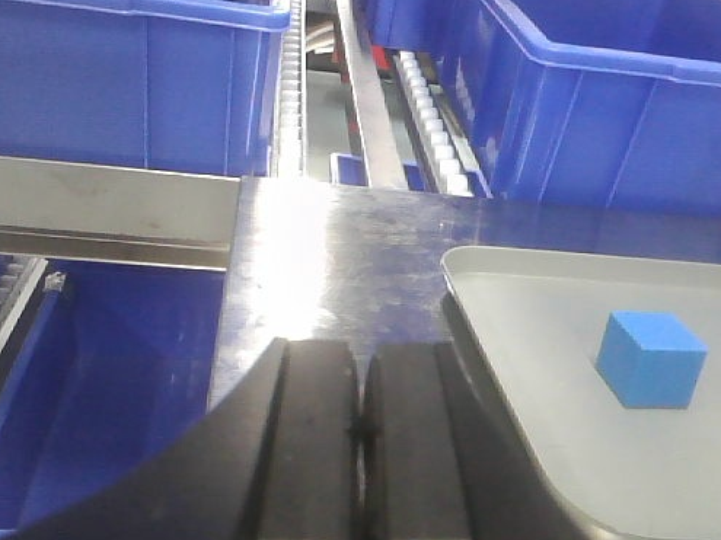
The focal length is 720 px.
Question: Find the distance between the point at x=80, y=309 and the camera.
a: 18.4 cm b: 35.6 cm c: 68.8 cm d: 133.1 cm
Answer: d

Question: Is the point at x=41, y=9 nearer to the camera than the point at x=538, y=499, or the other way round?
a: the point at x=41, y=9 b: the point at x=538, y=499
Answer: b

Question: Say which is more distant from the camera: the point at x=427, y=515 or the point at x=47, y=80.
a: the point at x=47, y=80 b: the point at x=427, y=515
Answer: a

